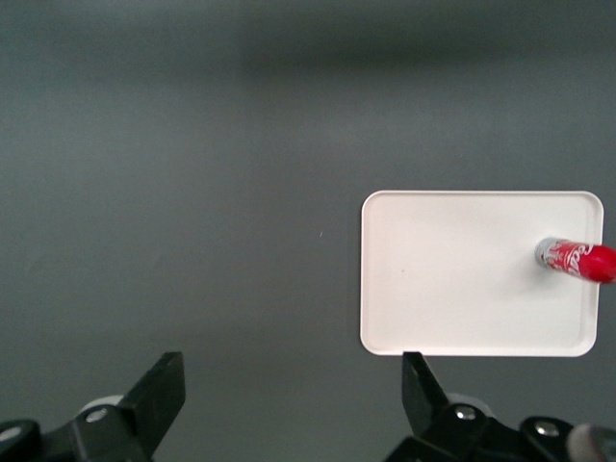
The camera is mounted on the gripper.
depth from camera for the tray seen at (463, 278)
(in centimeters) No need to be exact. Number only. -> 60
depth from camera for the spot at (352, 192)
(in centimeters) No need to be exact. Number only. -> 60
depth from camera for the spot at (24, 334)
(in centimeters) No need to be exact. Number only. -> 63
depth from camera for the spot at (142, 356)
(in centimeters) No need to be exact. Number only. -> 63
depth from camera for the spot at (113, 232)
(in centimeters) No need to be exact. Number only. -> 62
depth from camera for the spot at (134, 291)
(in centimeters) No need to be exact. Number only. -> 62
